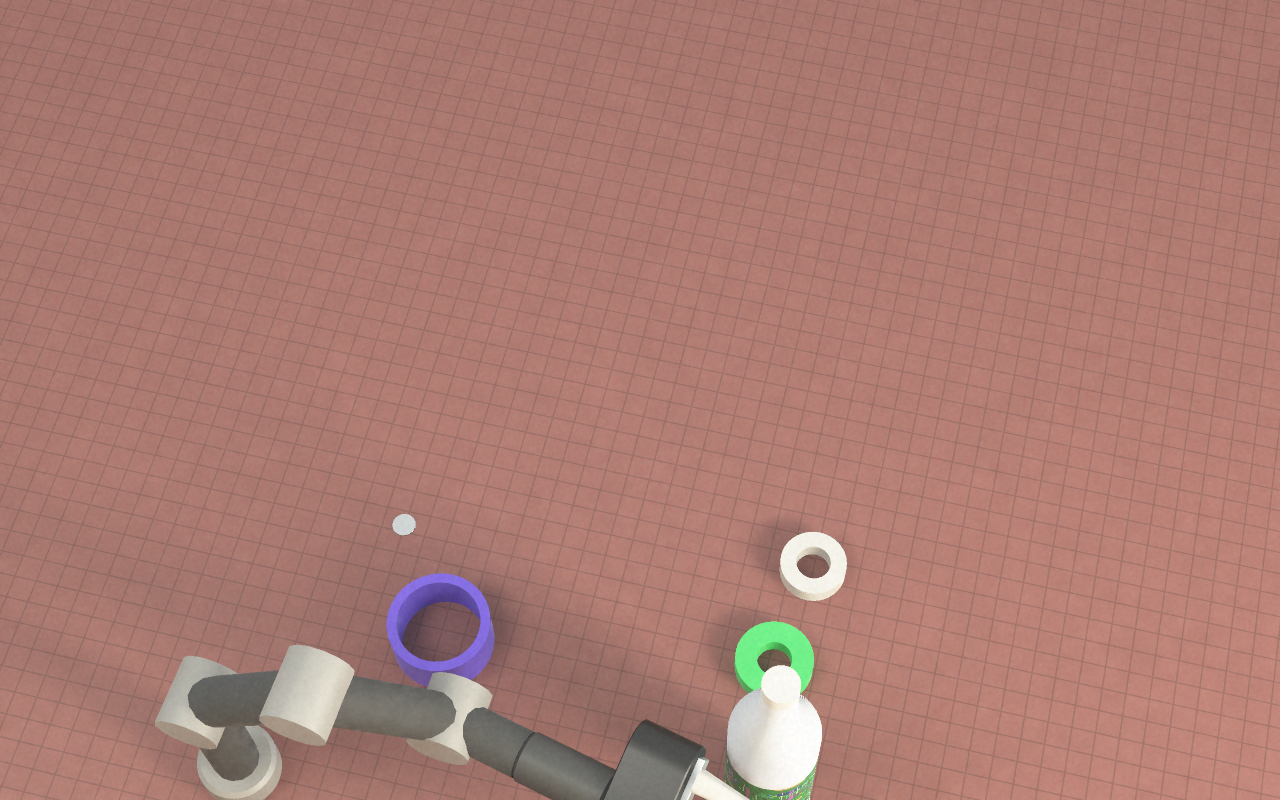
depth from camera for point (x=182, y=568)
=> Approximately 6.3 feet.
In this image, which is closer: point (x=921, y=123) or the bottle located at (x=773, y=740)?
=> The bottle located at (x=773, y=740).
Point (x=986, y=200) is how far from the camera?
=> Approximately 6.9 feet.
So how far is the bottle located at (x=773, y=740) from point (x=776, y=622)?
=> Approximately 0.9 feet.
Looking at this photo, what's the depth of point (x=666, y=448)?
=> Approximately 6.5 feet.
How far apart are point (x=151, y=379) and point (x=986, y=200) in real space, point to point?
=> Approximately 2.8 feet.
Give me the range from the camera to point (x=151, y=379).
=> Approximately 6.6 feet.
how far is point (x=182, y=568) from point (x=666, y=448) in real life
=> Approximately 1.5 feet.
